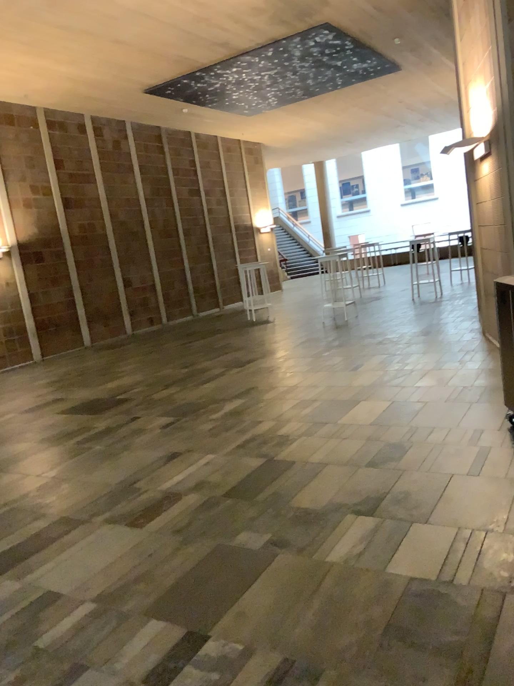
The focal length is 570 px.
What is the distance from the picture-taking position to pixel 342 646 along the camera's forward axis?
80.2 inches

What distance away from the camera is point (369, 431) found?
420cm

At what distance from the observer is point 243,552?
9.11 feet

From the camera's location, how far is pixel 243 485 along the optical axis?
3.58 meters

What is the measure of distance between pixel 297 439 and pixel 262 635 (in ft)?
7.11

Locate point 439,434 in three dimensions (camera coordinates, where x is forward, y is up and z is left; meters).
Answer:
(3.93, -0.64, -1.25)

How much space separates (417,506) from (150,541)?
1.42 m

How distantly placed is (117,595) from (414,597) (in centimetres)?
130

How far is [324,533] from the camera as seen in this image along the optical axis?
284cm

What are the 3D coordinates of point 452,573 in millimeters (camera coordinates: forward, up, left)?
(2359, -964, -807)

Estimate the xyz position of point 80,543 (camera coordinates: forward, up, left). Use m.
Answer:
(3.10, -1.11, 0.97)

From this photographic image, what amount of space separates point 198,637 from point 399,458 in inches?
73.5

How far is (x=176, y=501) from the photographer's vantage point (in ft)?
11.5

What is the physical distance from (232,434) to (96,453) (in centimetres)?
112

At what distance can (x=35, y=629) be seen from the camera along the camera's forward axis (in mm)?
2426

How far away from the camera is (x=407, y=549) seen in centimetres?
258

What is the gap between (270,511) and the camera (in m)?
3.16
